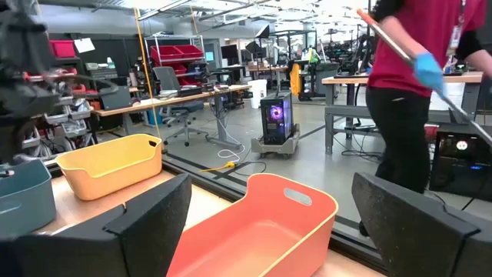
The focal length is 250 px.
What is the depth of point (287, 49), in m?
4.88
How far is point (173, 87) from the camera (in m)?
3.18
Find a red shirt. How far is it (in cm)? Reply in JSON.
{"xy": [427, 18], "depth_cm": 94.6}
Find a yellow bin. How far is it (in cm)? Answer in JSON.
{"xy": [137, 148], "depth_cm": 65.9}
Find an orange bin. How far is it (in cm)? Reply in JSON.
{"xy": [264, 238], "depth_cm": 35.0}
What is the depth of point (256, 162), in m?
2.55
